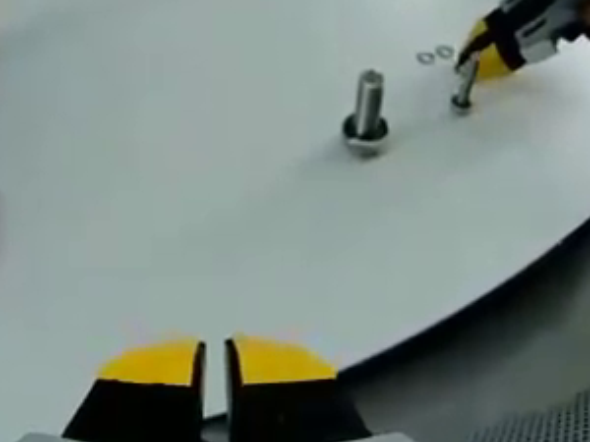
Of the two, pixel [256, 124] and pixel [329, 14], which is closest to the camera?
=> Pixel [256, 124].
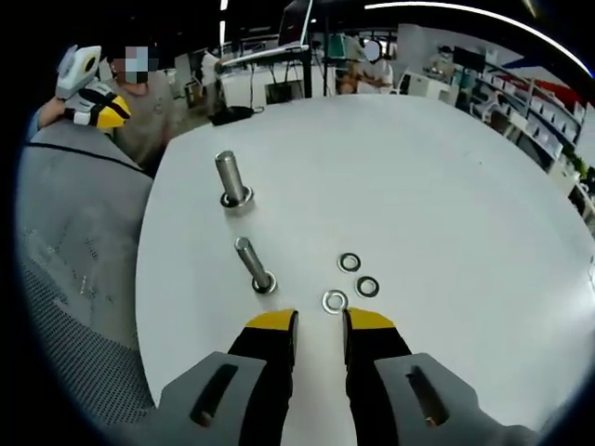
Of the two, pixel [302, 383] and pixel [337, 184], which is closest to the camera?
=> Pixel [302, 383].
